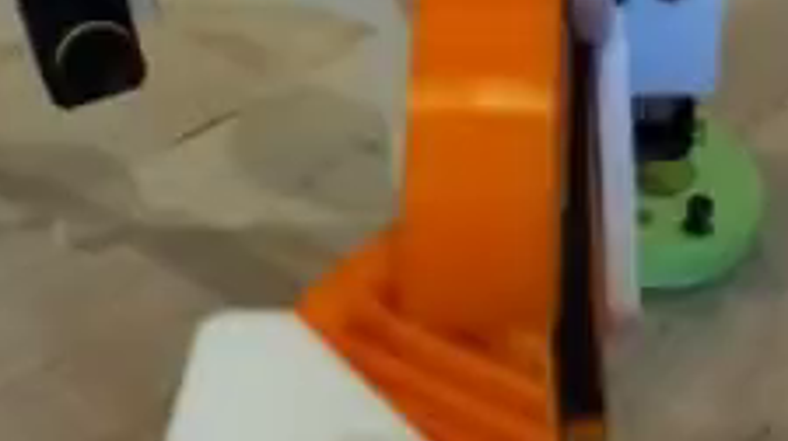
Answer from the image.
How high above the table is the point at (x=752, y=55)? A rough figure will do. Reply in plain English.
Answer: Relative to the table, the height of the point at (x=752, y=55) is 0 millimetres.
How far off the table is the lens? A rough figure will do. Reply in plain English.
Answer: The camera is 277 millimetres above the table.
